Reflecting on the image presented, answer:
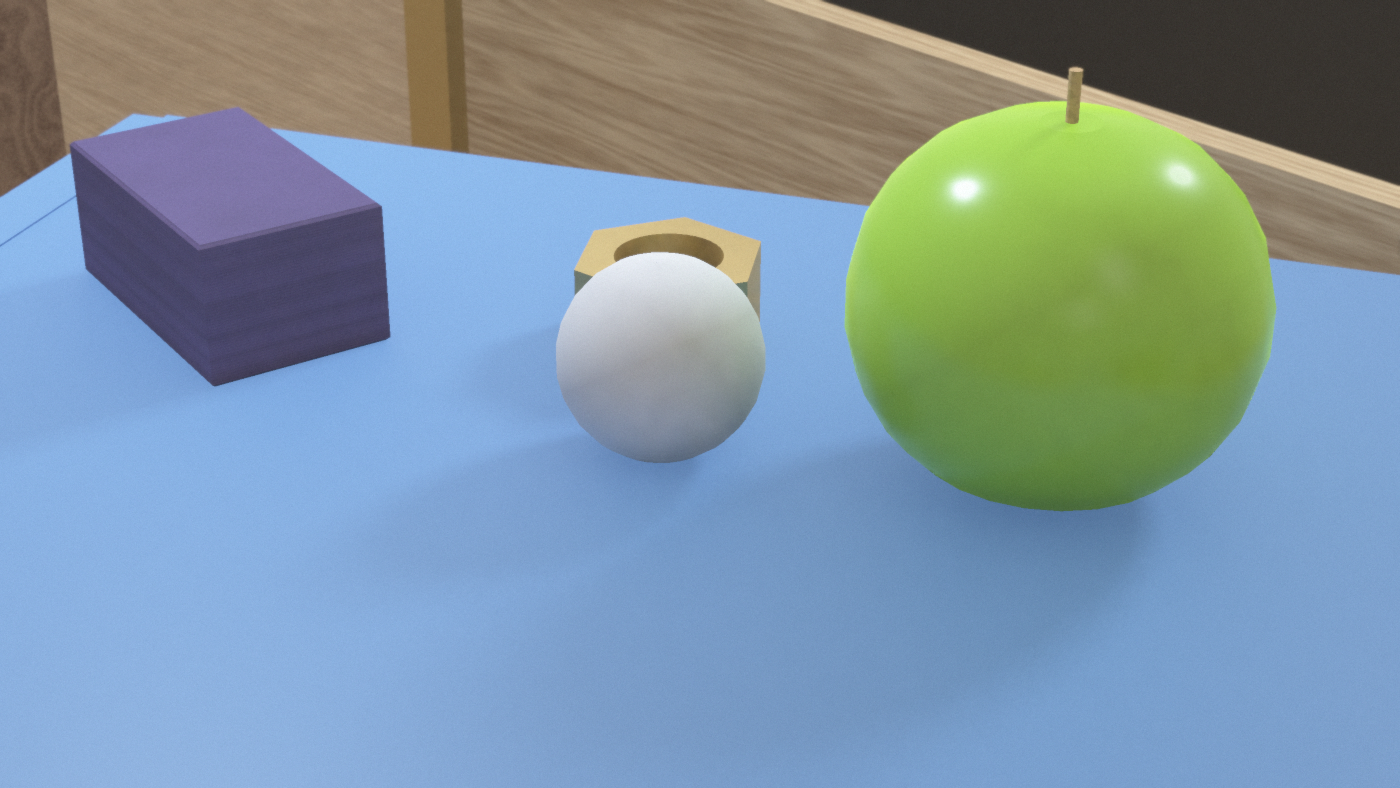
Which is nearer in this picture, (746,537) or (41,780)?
(41,780)

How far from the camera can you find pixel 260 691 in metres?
0.402

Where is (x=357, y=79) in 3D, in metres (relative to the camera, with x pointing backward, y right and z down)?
(-4.747, -0.699, -0.642)

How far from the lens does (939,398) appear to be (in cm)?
42.7

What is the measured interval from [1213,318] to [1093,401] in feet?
0.088

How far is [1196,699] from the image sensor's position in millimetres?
401

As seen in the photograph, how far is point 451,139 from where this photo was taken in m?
2.478

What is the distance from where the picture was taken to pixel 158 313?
52.2 cm

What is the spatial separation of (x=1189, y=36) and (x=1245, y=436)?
3.778 feet

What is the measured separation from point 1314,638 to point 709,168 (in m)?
0.828

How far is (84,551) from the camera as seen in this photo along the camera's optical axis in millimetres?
444

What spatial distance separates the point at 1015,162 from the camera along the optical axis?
425 mm

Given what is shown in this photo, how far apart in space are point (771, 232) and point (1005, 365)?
17.2cm

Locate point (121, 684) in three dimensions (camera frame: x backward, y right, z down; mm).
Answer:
(-404, -101, 50)

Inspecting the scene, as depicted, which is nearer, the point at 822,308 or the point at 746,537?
the point at 746,537

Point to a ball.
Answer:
(660,357)

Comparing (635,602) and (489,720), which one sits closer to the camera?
(489,720)

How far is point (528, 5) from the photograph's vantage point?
129.6 cm
